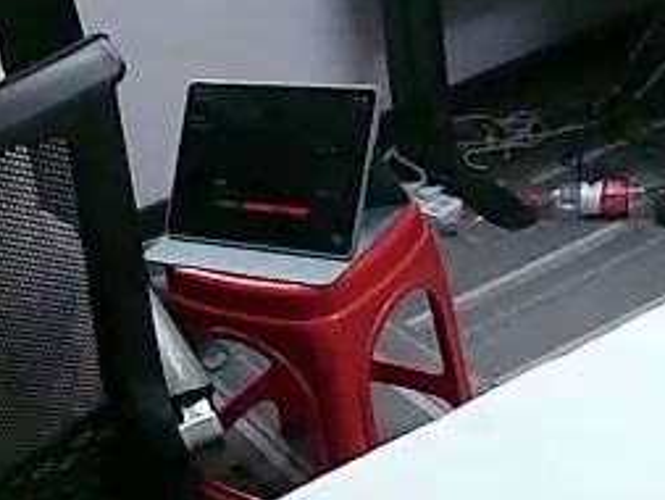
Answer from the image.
If the picture were reflected across its vertical centre line, is the bottle at column 600, row 198 then to the right or left of the laptop?
[A] right
[B] left
Answer: B
Sliding the laptop away from the bottle at column 600, row 198? Push it left or right, as the camera sees it?
[A] right
[B] left
Answer: B
Stretching a string straight from the camera to each, which of the laptop or the bottle at column 600, row 198 needs less string?
[A] the bottle
[B] the laptop
Answer: B
If a sonar at the camera pinged, whose echo would come back last, the bottle at column 600, row 198 or the laptop?
[A] the laptop
[B] the bottle
Answer: B
